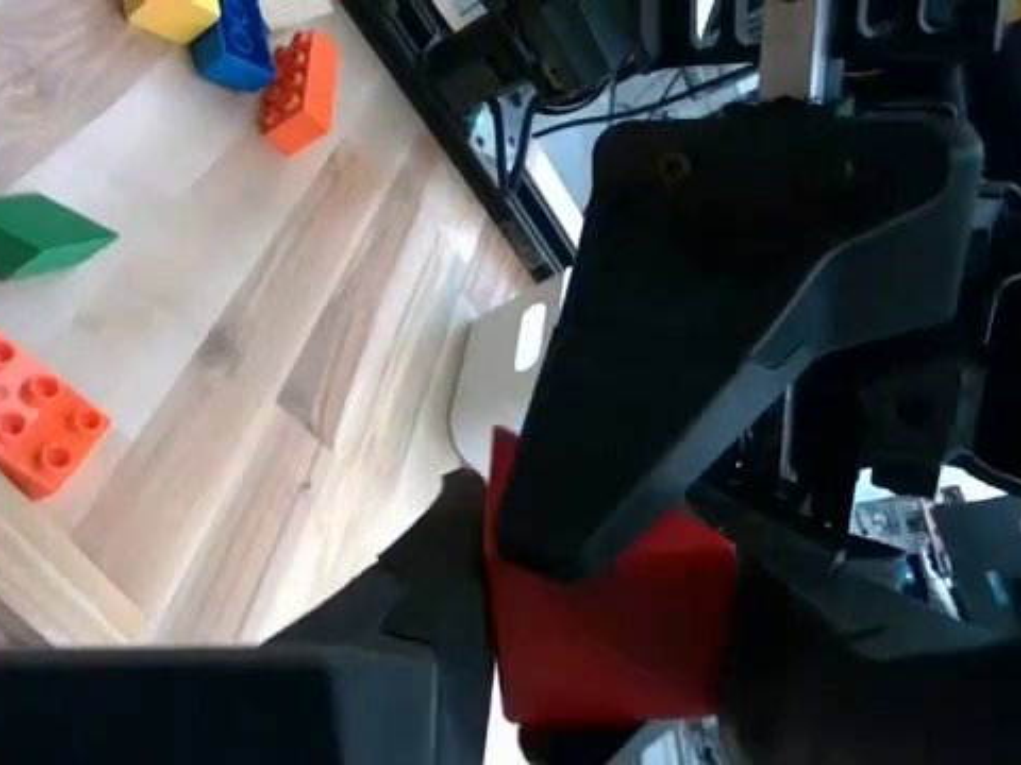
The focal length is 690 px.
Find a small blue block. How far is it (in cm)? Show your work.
Position in the image: (232, 60)
Opposite edges: (192, 45), (266, 45)
Size in pixels = 266 - 192 = 74 px
Physical size ≈ 3.5 cm
Distance = focal length · physical size / size in pixels = 690 · 3.5 / 74 = 32.6 cm
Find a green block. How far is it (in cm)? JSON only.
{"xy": [35, 236], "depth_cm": 22.7}
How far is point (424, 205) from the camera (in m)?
0.49
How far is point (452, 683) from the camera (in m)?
0.07
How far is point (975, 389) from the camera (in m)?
0.14
